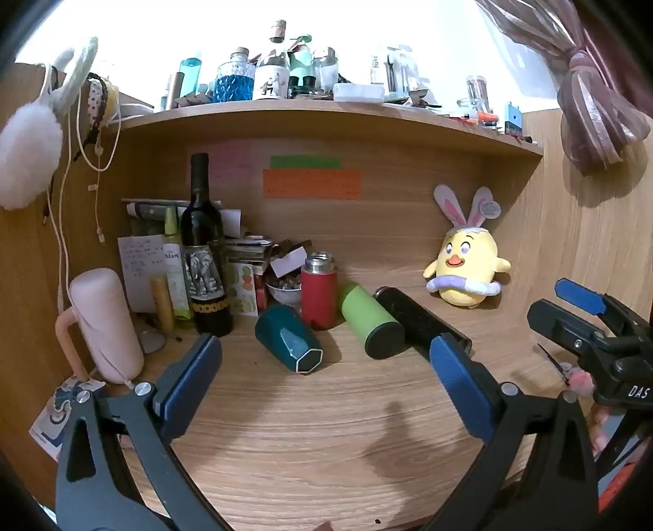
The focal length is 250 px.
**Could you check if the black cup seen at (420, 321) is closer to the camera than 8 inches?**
no

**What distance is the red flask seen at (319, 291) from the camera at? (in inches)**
The camera is 16 inches from the red flask seen at (319, 291).

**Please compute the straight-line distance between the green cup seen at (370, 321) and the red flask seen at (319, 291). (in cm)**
Straight line: 10 centimetres.

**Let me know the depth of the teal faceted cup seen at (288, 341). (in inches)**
Roughly 12 inches from the viewpoint.

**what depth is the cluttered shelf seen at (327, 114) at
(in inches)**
Around 12 inches.

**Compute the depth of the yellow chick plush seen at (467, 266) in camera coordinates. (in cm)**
The depth is 45 centimetres.

